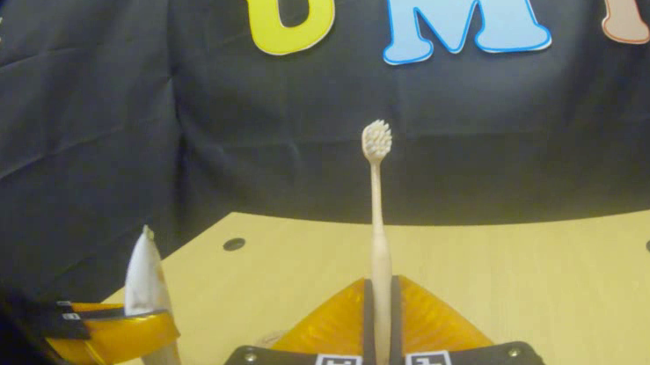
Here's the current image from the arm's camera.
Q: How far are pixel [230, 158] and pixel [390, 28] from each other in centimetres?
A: 60.5
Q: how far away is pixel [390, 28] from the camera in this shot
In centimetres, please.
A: 47.6
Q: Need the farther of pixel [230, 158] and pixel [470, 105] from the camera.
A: pixel [230, 158]
